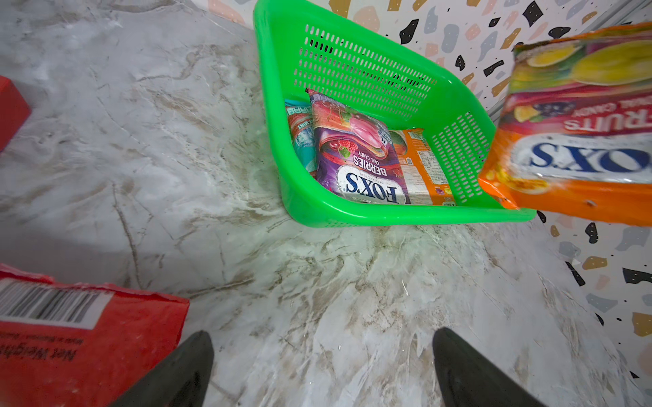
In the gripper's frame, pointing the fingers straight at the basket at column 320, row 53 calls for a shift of 2 millimetres left and 126 millimetres up.
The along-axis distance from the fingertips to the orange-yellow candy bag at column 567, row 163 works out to 111 millimetres.
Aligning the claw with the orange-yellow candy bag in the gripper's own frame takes 190 millimetres right and 40 millimetres up.
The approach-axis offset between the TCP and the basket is 285 millimetres.
